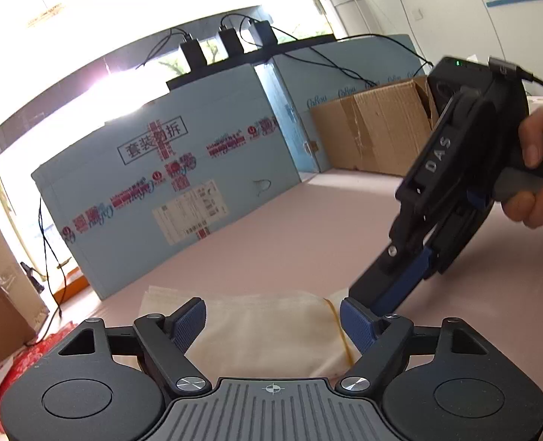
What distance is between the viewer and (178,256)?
1.603ft

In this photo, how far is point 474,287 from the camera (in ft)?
0.535

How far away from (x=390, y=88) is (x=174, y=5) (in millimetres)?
3570

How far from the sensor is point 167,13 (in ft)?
8.672

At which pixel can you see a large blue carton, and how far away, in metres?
[169,186], 0.484 metres

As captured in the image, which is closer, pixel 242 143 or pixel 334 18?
pixel 242 143

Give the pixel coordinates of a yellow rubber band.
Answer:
[341,332]

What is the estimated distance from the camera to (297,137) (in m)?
0.613

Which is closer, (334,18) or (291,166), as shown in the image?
(291,166)

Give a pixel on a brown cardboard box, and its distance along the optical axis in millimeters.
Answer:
(371, 133), 415 millimeters

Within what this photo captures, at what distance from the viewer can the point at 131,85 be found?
9.846ft

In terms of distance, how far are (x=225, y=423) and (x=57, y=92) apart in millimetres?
4144

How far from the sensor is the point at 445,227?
0.176 meters

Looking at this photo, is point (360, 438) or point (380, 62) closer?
point (360, 438)

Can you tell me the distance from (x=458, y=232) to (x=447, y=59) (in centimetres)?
13.4

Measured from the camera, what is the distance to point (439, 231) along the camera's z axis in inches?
7.05

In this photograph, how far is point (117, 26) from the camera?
2.330 m

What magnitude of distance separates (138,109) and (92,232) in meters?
0.236

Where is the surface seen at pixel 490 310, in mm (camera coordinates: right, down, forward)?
(148, 59, 138)

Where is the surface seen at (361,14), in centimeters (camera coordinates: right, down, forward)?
(66.1, -155.0, 158.8)
